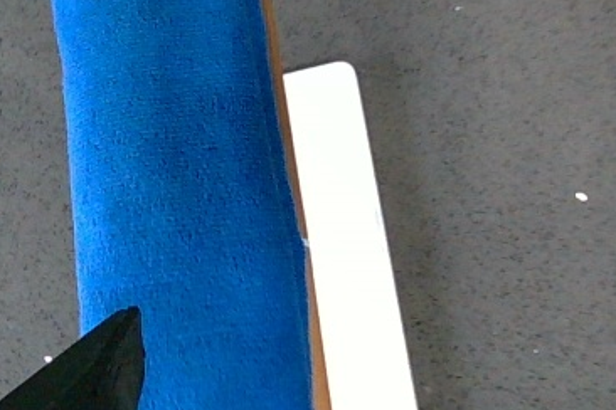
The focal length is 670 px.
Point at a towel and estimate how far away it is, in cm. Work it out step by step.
Location: (170, 236)
Opposite edges: (74, 234), (297, 220)
Size in the image = sqrt((297 - 74)^2 + (234 - 220)^2) = 223 px
Real size: about 8.5 cm
Depth = focal length * real size / size in the image = 670 * 8.5 / 223 = 25.5 cm
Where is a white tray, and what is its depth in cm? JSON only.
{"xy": [357, 271], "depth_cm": 39.0}
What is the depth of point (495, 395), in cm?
36.3
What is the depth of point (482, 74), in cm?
40.8
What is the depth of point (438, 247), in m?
0.39
